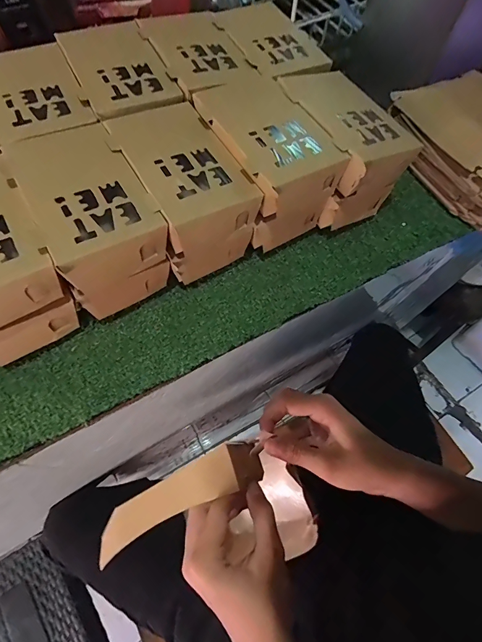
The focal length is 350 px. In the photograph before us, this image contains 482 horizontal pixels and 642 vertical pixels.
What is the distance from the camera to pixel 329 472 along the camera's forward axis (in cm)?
29.5

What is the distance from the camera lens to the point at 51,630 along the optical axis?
2.291ft

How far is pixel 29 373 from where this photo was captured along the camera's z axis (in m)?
0.334

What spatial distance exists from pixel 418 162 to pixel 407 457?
0.374 m

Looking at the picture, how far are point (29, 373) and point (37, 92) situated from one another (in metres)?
0.280

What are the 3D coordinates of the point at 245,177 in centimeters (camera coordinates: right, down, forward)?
(0.4, -13.2, 32.1)

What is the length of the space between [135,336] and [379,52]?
55.2 cm

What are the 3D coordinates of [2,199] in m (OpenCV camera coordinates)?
(-0.198, -0.101, 0.289)

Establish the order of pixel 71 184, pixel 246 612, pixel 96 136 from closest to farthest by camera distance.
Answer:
pixel 246 612 < pixel 71 184 < pixel 96 136

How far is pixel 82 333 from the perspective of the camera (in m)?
0.356

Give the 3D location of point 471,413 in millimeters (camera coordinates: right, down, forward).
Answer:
(897, 359, 1354)

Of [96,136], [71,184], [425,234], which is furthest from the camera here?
[425,234]

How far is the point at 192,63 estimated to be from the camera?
38.0cm

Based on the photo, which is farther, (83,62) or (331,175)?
(83,62)

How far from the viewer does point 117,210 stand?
28.6cm

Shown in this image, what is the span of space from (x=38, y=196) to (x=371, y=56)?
54.2 centimetres

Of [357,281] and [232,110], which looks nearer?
[232,110]

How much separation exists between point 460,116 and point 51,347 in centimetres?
53.8

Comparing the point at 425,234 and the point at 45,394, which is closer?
the point at 45,394

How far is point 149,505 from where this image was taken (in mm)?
332

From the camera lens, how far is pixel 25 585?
2.367ft

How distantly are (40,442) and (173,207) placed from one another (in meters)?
0.236

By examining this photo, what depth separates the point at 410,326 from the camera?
148.2 centimetres
